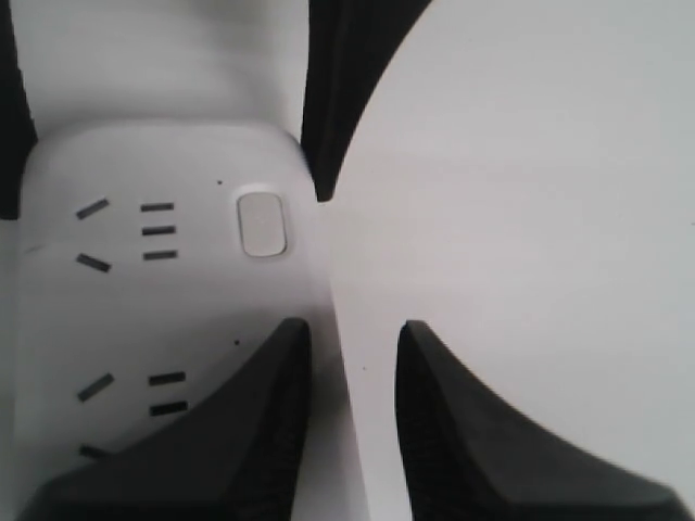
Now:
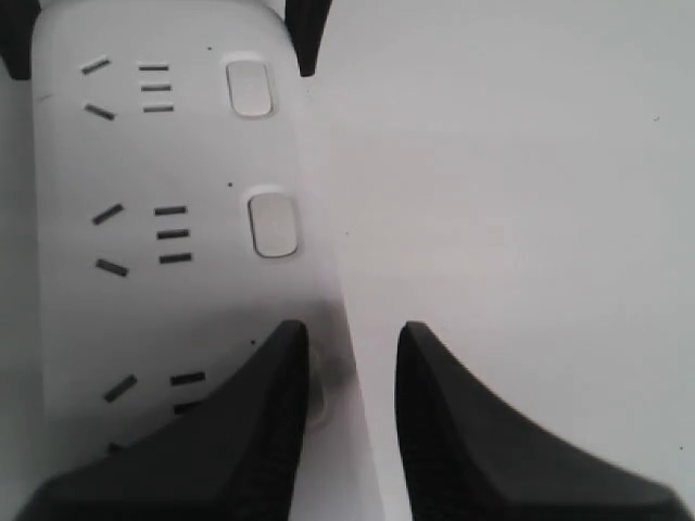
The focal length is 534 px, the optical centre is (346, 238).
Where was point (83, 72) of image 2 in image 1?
[78, 216]
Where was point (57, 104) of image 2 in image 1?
[46, 256]
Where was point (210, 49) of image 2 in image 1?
[220, 183]
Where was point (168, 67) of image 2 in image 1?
[173, 206]
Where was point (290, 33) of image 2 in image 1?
[308, 157]
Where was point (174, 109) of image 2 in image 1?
[177, 254]
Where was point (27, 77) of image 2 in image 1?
[15, 217]
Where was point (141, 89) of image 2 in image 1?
[142, 233]
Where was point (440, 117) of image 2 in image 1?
[467, 229]
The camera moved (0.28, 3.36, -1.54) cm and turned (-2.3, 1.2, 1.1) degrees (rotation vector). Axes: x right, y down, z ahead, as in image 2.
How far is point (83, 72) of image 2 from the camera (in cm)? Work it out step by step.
In image 1: (78, 216)
Lens distortion: small
With the camera's turn undone = (78, 216) rotated by (2.3, -1.2, -1.1) degrees = (63, 199)
Disparity in y = 199 - 72 = 127 px
Pixels from centre = 199 - 238 = -39 px
Depth = (focal length * move down - pixels from centre * move ahead) / disparity = (534 * 3.36 - (-39) * (-1.54)) / 127 = (1794.24 - 60.06) / 127 = 1734.18 / 127 = 13.7 cm
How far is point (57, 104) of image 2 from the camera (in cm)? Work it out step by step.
In image 1: (46, 256)
Lens distortion: small
With the camera's turn undone = (46, 256) rotated by (2.3, -1.2, -1.1) degrees = (32, 241)
Disparity in y = 241 - 104 = 137 px
Pixels from centre = 241 - 238 = 3 px
Depth = (focal length * move down - pixels from centre * move ahead) / disparity = (534 * 3.36 - 3 * (-1.54)) / 137 = (1794.24 - (-4.62)) / 137 = 1798.86 / 137 = 13.1 cm
